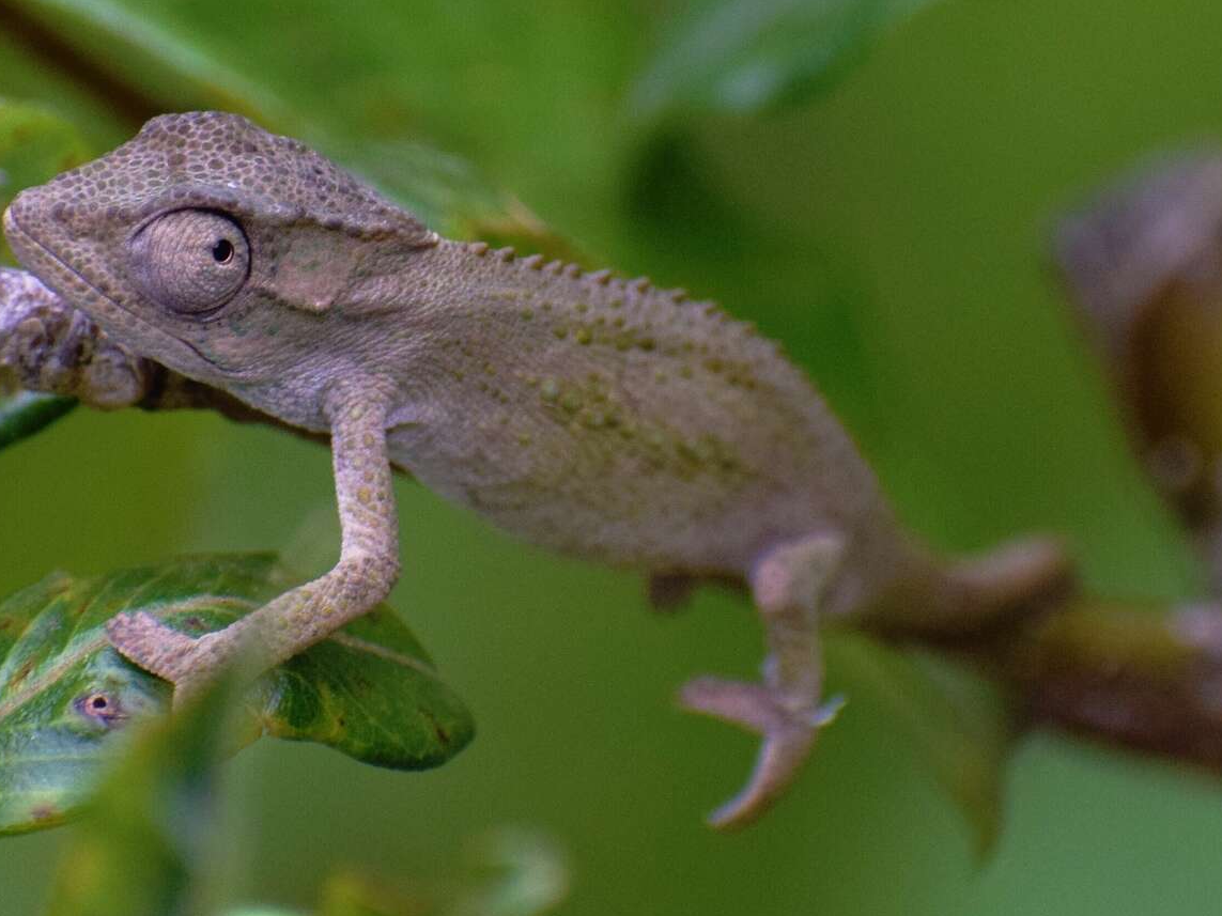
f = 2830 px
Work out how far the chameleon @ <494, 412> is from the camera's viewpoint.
0.161 metres.
